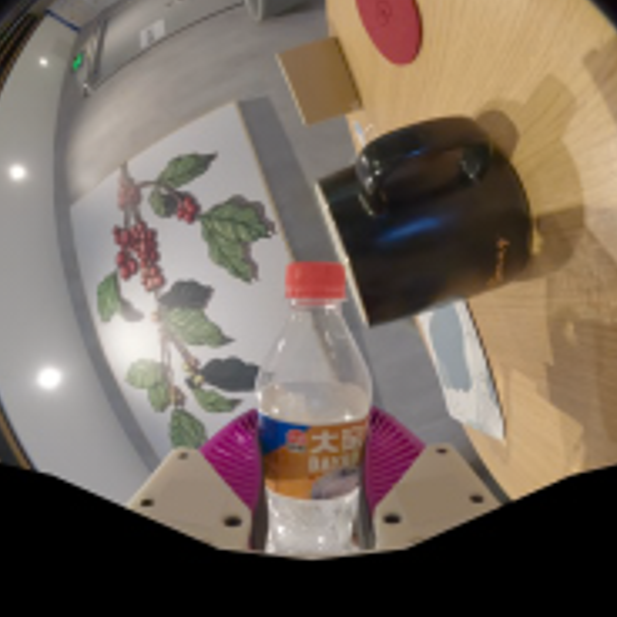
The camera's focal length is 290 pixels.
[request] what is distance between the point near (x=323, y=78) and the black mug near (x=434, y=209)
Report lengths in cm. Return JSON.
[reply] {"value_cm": 29.3}
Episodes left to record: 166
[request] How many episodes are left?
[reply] 166 episodes
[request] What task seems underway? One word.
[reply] Pouring
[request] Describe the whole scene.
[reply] A gripper holds a partly filled plastic bottle with a red cap and an orange and blue label. A black mug and a round red item are on a light wooden table. Behind them is a white panel decorated with red berries and green leaves, in a room with ceiling lights.
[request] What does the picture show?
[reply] A gripper with purple fingers holds a clear plastic bottle with a red cap near a black mug on a wooden table.
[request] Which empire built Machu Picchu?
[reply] The Inca Empire
